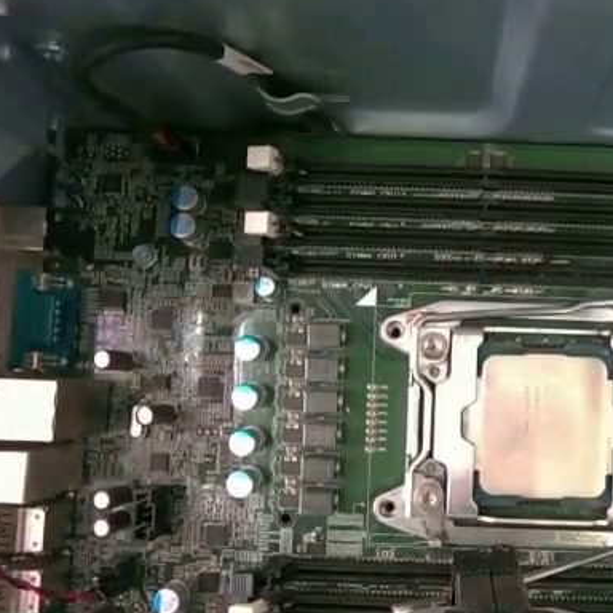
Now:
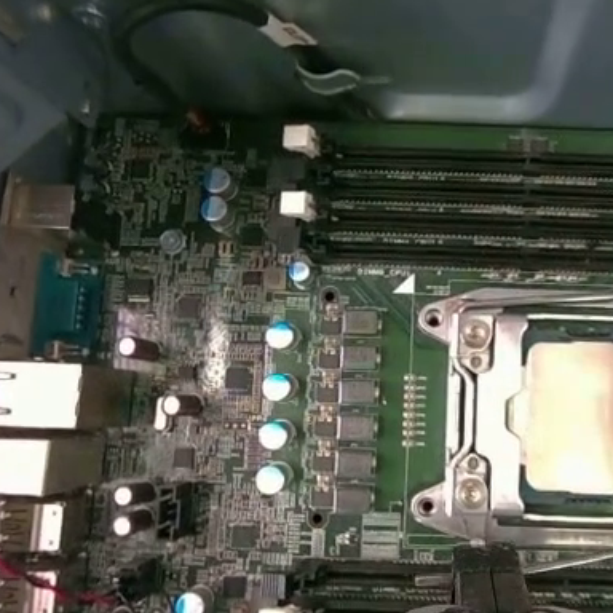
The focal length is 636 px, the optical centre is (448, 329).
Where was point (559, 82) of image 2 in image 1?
[514, 103]
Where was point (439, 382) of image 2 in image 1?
[400, 391]
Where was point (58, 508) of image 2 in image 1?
[40, 512]
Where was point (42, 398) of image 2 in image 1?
[20, 413]
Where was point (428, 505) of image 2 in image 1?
[390, 506]
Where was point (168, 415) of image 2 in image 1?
[142, 424]
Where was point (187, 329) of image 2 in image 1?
[160, 340]
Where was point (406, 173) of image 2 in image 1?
[368, 188]
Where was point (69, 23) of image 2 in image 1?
[31, 58]
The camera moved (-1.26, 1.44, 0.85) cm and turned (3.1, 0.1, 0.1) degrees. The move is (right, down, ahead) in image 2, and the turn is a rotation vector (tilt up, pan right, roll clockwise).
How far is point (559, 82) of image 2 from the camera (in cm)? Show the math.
Same point in image 1: (514, 103)
Lens distortion: small
With the camera's turn undone = (514, 103) rotated by (-3.1, -0.1, -0.1) degrees = (511, 141)
Parallax in y = 141 - 82 = 59 px
Pixels from centre = 141 - 329 = -188 px
Depth = (focal length × move down - pixels from centre × move ahead) / parallax = (636 × 1.44 - (-188) × 0.85) / 59 = (915.84 - (-159.8)) / 59 = 1075.64 / 59 = 18.2 cm
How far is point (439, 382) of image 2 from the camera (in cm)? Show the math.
Same point in image 1: (400, 391)
Lens distortion: small
With the camera's turn undone = (400, 391) rotated by (-3.1, -0.1, -0.1) degrees = (399, 426)
Parallax in y = 426 - 382 = 44 px
Pixels from centre = 426 - 329 = 97 px
Depth = (focal length × move down - pixels from centre × move ahead) / parallax = (636 × 1.44 - 97 × 0.85) / 44 = (915.84 - 82.45) / 44 = 833.39 / 44 = 18.9 cm
